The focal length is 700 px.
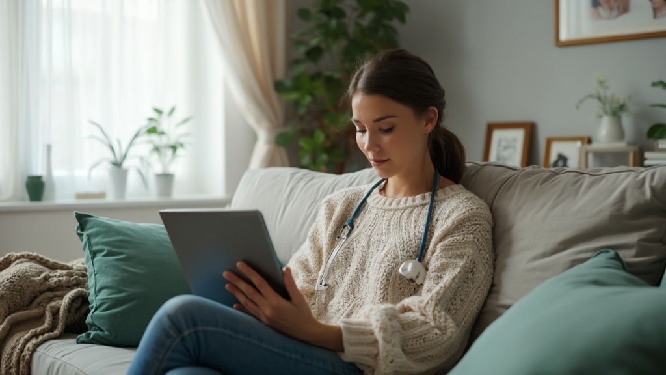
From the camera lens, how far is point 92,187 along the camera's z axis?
357 cm

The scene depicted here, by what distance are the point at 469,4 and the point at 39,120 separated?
234 cm

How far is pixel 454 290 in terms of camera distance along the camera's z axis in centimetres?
144

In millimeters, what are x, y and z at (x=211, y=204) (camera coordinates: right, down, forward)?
(-657, 93, 3754)

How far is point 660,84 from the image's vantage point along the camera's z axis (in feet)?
10.1

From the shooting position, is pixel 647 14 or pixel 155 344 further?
pixel 647 14

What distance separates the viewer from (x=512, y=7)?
3.70 m

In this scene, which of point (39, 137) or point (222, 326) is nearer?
point (222, 326)

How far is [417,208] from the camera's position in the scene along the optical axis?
1674mm

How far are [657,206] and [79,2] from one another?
300 cm

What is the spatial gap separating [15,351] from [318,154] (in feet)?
7.68

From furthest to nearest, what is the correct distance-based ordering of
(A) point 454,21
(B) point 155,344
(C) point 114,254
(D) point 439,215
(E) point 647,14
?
1. (A) point 454,21
2. (E) point 647,14
3. (C) point 114,254
4. (D) point 439,215
5. (B) point 155,344

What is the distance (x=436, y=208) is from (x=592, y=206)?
35 cm

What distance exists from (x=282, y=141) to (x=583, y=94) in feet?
5.18

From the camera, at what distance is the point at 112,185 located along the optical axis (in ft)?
11.5

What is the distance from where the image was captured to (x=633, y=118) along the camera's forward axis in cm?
335

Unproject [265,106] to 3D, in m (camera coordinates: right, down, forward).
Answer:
(-0.37, -0.44, 3.83)

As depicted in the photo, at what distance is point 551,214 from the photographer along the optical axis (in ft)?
4.88

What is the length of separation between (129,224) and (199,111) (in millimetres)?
1924

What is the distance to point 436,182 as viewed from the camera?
5.54ft

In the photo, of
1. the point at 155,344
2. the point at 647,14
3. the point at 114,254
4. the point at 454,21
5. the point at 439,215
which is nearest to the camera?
the point at 155,344

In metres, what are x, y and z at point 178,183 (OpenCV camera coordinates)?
(-0.86, -0.02, 3.87)

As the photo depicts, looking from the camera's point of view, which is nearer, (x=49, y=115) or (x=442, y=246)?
(x=442, y=246)
